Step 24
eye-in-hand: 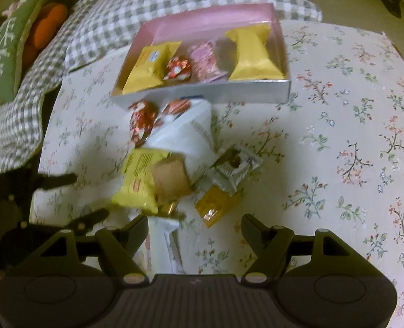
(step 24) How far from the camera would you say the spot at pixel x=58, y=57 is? The distance from the camera to the spot at pixel x=58, y=57 is 41.7 cm.
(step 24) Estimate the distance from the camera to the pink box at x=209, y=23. The estimated depth of the pink box at x=209, y=23 from the camera is 33.4 cm.
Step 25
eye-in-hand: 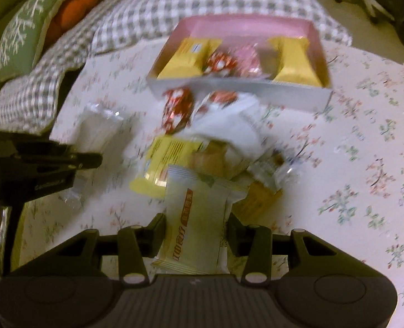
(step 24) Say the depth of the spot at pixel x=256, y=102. The spot at pixel x=256, y=102 appears at a camera distance of 25.9 cm.
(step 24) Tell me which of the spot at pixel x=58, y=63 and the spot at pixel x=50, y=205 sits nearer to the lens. Between the spot at pixel x=58, y=63 and the spot at pixel x=50, y=205, the lens is nearest to the spot at pixel x=50, y=205.
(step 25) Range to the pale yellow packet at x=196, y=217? From where the picture was taken, the pale yellow packet at x=196, y=217 is about 13.4 cm away.
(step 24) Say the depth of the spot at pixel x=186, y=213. The spot at pixel x=186, y=213 lies at roughly 24.3 cm from the camera.
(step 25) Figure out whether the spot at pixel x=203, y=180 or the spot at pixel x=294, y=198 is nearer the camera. Between the spot at pixel x=294, y=198 and the spot at pixel x=203, y=180, the one closer to the camera is the spot at pixel x=203, y=180.
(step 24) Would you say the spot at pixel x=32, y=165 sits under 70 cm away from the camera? Yes
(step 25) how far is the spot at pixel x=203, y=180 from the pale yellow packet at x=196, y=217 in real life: The vector from the pale yellow packet at x=196, y=217 to the spot at pixel x=203, y=180 has a length of 2.6 cm.
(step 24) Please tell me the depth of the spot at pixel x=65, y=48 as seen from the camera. The distance from the camera to the spot at pixel x=65, y=48 is 42.9 cm.
